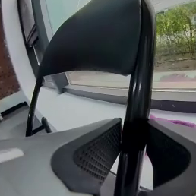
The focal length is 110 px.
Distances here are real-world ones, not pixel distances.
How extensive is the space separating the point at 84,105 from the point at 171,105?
475mm

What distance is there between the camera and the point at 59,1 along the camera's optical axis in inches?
26.03

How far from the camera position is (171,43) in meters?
0.331

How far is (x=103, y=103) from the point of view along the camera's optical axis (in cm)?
63.5

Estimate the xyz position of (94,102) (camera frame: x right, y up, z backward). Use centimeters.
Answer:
(-2.0, -2.4, -69.3)

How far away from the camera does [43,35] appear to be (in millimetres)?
896

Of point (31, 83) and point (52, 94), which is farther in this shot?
point (31, 83)

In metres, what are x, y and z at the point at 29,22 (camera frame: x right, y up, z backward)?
(-1.073, 0.989, -1.413)

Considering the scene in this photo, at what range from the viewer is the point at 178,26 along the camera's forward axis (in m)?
0.278

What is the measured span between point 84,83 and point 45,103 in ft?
1.242

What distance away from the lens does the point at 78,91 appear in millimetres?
856

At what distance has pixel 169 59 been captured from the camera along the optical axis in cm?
37.3

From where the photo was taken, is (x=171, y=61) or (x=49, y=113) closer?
(x=171, y=61)

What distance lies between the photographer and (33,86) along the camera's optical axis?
173.3cm

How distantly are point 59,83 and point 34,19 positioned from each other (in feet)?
2.008

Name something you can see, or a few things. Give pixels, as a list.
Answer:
- frame tube (135, 101)

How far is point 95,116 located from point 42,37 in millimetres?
815

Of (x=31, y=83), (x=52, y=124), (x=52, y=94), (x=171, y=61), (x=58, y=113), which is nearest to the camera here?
(x=171, y=61)
